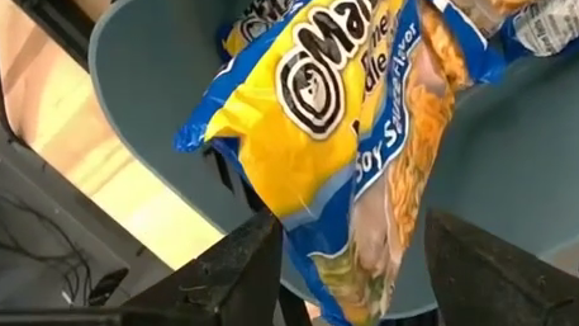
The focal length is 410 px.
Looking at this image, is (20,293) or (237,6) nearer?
(237,6)

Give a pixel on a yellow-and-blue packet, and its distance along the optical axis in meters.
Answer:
(338, 122), 0.106 meters

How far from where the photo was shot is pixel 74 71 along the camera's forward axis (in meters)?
0.302

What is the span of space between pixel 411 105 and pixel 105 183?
0.947 feet

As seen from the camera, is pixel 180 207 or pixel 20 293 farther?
pixel 20 293

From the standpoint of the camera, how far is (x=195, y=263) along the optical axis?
0.074 meters

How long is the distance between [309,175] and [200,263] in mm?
36

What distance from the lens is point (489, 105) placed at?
0.791 feet

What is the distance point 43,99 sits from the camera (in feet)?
1.056

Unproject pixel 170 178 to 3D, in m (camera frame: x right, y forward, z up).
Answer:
(-0.052, 0.183, -0.006)

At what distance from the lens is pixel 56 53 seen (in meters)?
0.298

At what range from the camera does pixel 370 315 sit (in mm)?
130

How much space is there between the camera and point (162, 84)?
190 millimetres

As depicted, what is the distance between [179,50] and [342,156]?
0.126 m

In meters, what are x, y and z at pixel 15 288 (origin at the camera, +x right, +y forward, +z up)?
(-0.960, 1.508, -0.440)

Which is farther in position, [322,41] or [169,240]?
[169,240]

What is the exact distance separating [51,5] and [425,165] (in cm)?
24.7

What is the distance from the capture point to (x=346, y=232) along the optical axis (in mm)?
114
